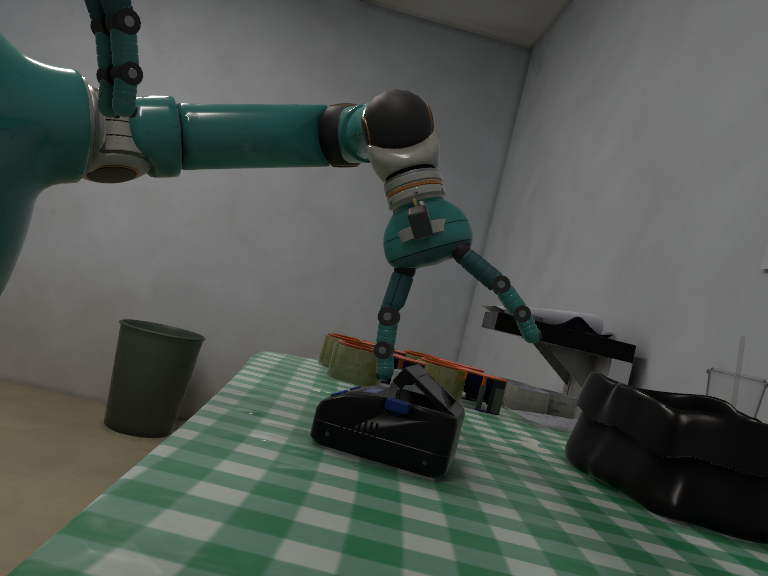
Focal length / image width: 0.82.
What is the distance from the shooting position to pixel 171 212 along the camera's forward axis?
3.596 meters

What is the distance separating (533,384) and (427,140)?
1.868 m

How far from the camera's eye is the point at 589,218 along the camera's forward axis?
220.9cm

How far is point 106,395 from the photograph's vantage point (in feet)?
11.663

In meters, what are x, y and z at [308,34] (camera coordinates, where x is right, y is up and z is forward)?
(-0.437, 1.469, 3.670)

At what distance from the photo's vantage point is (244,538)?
12.77 inches

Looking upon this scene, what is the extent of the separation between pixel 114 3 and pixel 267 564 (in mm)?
368

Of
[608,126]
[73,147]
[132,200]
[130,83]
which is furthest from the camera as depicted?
[132,200]

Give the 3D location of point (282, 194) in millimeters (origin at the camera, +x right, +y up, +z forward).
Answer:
(-584, 538, 3647)

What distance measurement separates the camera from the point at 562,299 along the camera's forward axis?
2.276m

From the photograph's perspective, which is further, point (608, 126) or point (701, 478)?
point (608, 126)

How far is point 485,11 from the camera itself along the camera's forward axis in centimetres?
346.7

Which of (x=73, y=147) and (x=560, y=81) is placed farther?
(x=560, y=81)

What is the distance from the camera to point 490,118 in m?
3.750

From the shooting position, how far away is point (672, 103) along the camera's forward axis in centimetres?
179.6

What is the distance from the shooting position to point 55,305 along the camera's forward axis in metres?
3.539

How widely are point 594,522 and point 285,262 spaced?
10.570 ft

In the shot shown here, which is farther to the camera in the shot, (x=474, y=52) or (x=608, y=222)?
(x=474, y=52)

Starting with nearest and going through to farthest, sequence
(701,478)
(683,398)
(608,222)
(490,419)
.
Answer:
(701,478) < (683,398) < (490,419) < (608,222)

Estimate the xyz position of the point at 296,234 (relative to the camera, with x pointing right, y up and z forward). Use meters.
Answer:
(-0.504, 0.308, 3.651)

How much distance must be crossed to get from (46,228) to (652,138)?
10.362 feet

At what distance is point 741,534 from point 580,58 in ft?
8.426

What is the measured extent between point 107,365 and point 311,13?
2.324 m
